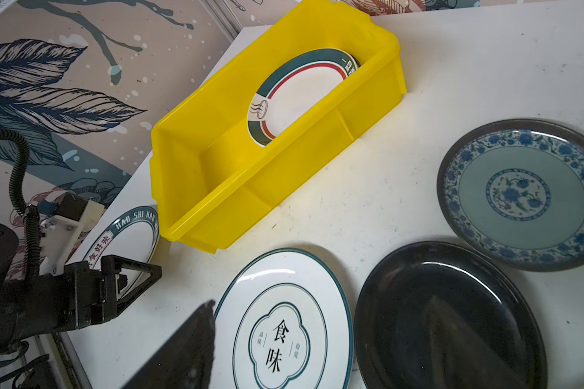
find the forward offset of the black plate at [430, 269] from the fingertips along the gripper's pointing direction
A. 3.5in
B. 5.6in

B

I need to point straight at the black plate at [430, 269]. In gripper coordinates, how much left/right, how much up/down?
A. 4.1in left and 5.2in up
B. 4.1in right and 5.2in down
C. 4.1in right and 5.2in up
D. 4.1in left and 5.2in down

B

